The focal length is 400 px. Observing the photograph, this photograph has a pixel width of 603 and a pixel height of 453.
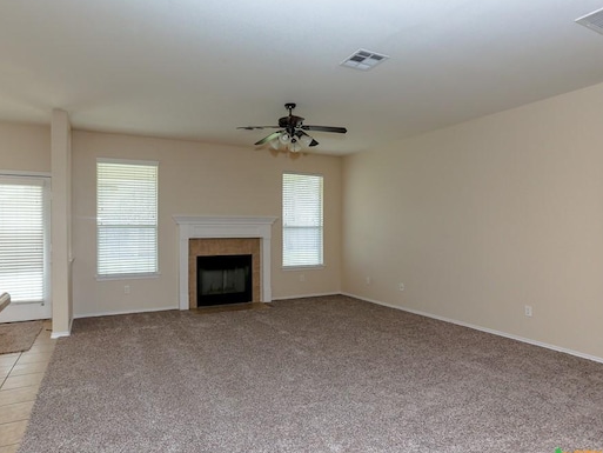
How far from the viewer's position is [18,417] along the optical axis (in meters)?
2.70

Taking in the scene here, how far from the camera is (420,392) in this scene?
3.25 meters

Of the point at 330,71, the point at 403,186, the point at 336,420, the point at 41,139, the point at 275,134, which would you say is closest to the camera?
the point at 336,420

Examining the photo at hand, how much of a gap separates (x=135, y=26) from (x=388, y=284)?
17.4 ft

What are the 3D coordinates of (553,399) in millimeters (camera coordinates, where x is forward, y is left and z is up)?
(3177, -1903, -1315)

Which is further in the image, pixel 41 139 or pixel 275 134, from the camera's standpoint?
pixel 41 139

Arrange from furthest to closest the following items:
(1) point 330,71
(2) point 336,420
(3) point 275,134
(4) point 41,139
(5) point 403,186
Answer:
(5) point 403,186 → (4) point 41,139 → (3) point 275,134 → (1) point 330,71 → (2) point 336,420

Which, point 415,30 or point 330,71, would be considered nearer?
point 415,30

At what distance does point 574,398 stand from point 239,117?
4339mm

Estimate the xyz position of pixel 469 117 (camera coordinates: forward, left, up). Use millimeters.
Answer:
(5233, -2102, 1375)

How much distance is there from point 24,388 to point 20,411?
45 cm

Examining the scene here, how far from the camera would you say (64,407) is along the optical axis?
2.81 m

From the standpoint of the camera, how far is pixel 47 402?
9.48ft

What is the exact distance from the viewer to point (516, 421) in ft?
9.19

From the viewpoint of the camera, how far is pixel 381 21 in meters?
2.82

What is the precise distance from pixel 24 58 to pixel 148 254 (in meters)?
3.44

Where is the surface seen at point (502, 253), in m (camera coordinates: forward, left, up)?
(5.03, -2.42, -0.33)

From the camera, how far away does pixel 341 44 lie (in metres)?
3.14

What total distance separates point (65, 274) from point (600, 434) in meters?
5.19

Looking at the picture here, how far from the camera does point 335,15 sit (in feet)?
8.94

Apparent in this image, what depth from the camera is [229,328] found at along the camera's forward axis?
16.8ft

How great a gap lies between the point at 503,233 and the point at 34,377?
5.22 metres

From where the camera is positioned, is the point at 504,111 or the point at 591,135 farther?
the point at 504,111
